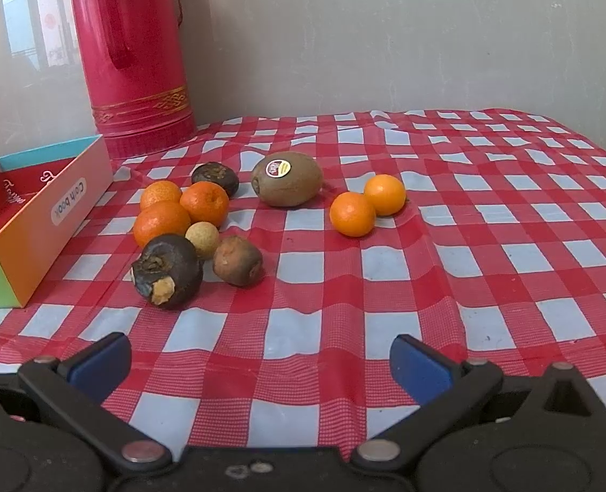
**what is distance between the dark fruit at pixel (167, 270) and point (120, 86)
Report lengths in m. Leave out the unit.**
0.343

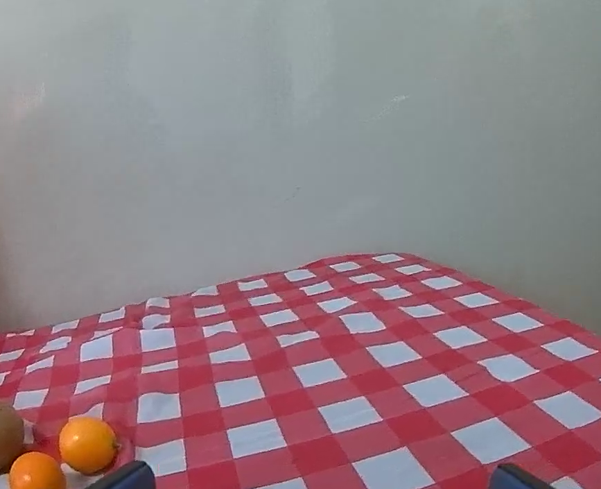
**what is distance between point (479, 255) and point (246, 401)
Report lengths in m. Leave out the unit.**
0.482

